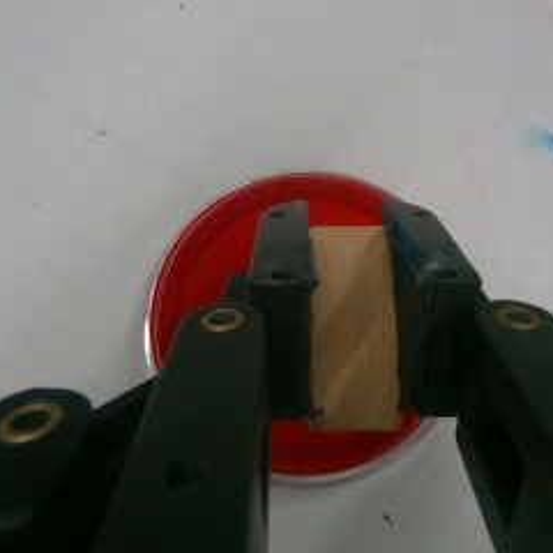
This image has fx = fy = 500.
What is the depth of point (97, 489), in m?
0.06
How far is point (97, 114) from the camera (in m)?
0.16
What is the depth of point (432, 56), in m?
0.16
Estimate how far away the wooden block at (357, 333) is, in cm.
9.6
